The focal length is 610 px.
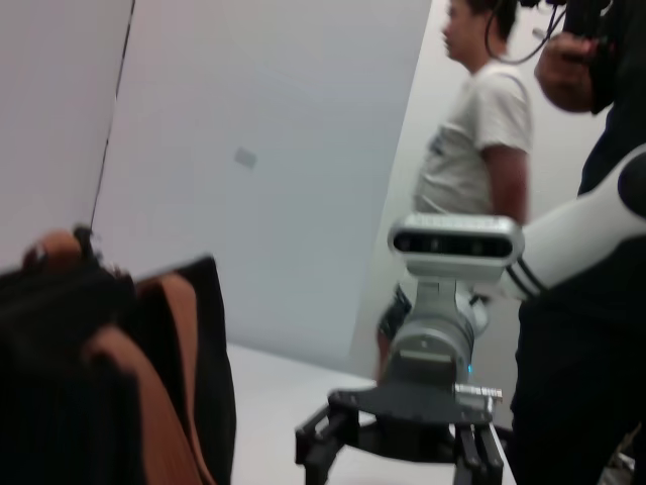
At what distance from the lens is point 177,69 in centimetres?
86.4

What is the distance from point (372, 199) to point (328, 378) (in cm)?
26.4

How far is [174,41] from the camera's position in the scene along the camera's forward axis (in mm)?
858

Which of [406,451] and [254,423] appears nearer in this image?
[406,451]

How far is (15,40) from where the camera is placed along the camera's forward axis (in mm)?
644

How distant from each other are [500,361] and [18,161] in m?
1.805

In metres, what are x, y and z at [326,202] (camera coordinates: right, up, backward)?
(0.015, 0.062, -0.891)

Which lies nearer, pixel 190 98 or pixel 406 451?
pixel 406 451

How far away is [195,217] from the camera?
0.895 m

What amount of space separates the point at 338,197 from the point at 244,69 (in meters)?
0.222

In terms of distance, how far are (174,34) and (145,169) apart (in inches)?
7.50

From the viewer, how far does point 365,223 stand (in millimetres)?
897

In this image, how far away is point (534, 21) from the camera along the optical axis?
1.928 m

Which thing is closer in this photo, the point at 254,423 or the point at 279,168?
the point at 254,423

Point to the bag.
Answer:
(51, 405)

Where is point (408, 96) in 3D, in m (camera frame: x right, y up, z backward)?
(0.130, 0.210, -0.870)

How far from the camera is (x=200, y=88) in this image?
2.845 feet

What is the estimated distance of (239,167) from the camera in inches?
34.76
